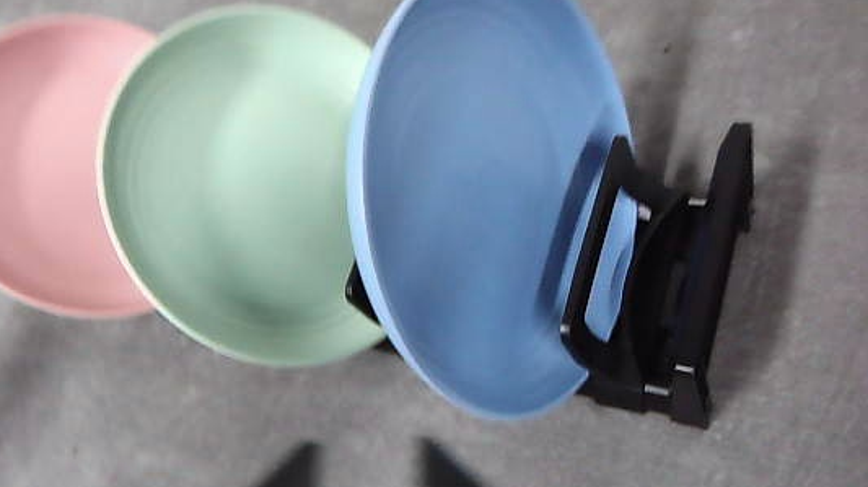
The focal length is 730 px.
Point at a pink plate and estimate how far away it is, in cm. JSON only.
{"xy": [17, 114], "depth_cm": 48.2}
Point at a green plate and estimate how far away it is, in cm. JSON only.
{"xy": [227, 126], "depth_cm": 41.7}
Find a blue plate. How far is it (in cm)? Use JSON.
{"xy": [490, 111], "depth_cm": 33.0}
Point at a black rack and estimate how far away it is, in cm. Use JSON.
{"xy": [653, 362], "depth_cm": 35.3}
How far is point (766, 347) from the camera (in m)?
0.352
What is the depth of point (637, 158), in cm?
42.2
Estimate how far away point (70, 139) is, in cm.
49.3
